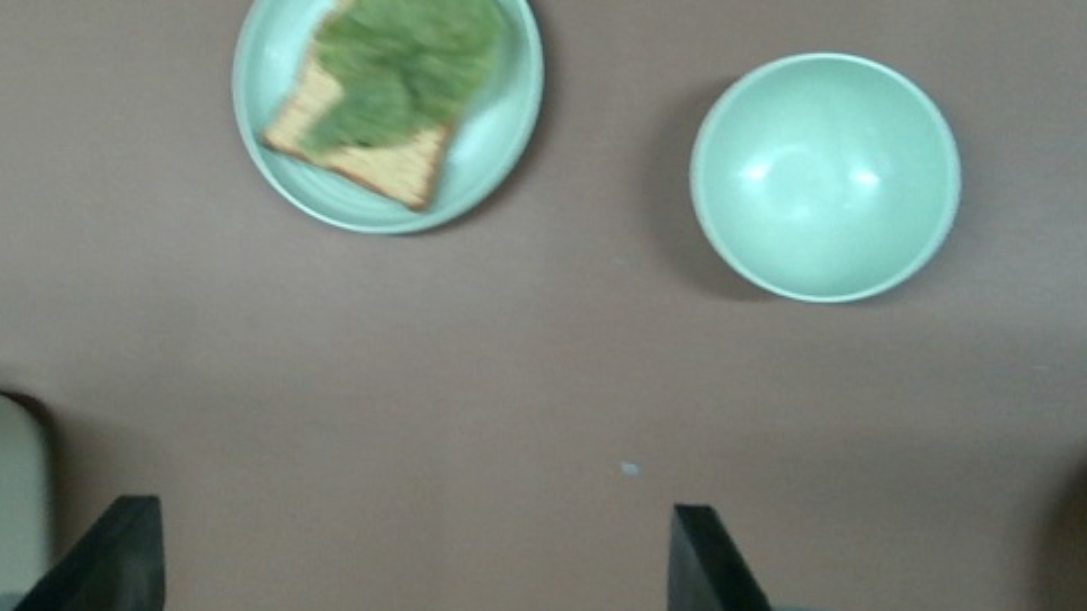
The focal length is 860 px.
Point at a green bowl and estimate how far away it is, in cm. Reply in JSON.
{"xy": [823, 158], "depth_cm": 49.8}
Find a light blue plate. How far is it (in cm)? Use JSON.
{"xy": [496, 127], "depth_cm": 53.7}
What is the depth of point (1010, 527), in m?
0.478
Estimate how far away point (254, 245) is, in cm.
57.5
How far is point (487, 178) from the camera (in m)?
0.531
